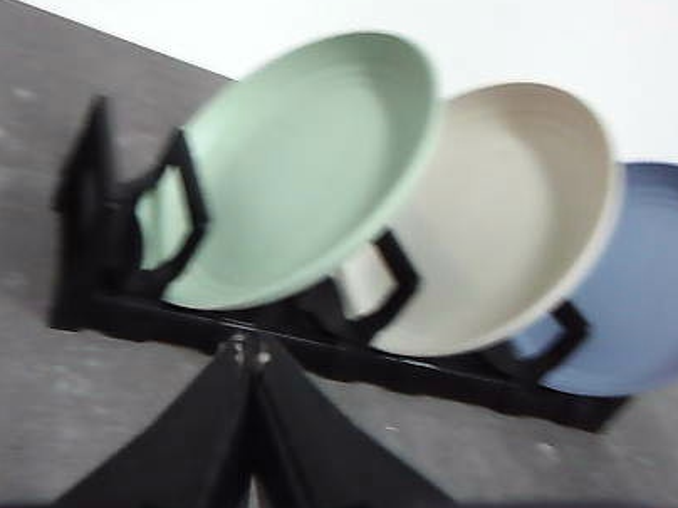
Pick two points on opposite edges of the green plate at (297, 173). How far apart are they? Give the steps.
Actual size ≈ 18.5 cm
Opposite edges: (156, 273), (430, 64)
Size in pixels = √((430 - 156)² + (273 - 64)²) = 345 px
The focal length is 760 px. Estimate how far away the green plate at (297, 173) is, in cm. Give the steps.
Depth = focal length × actual size / size in pixels = 760 × 18.5 / 345 = 40.8 cm
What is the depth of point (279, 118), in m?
0.48
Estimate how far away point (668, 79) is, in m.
0.94
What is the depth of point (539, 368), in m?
0.51
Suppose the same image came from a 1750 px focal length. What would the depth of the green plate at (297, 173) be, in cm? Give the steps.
Depth = focal length × actual size / size in pixels = 1750 × 18.5 / 345 = 93.8 cm
